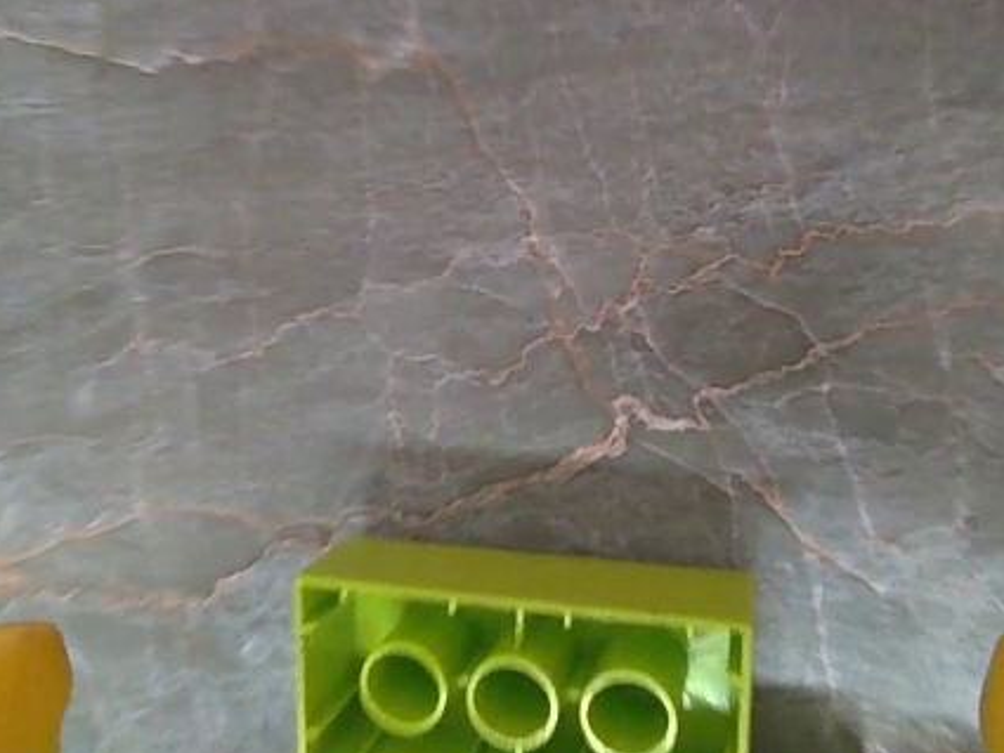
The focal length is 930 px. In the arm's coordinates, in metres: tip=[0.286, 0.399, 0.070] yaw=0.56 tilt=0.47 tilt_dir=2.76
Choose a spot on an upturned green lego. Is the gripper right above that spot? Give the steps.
Upturned green lego: at (530, 688)
Spot straight below the gripper: (606, 555)
Offset right in the picture ≈ -0.010 m
Offset up in the picture ≈ -0.020 m
Picture right, in the arm's axes = (cos(yaw), sin(yaw)) = (cos(0.56), sin(0.56)) = (0.847, 0.531)
Picture up, in the arm's axes = (-sin(yaw), cos(yaw)) = (-0.531, 0.847)
Move = offset right × picture right + offset up × picture up = -0.010 × (0.847, 0.531) + (-0.020) × (-0.531, 0.847) = (0.002, -0.022) m
New position = tip + move = (0.286, 0.399) + (0.002, -0.022) = (0.288, 0.377) m
Distance to move = √(0.002² + (-0.022)²) = 0.022 m
Lined up (within 0.02 m)? 0.022 ≥ 0.02, so no
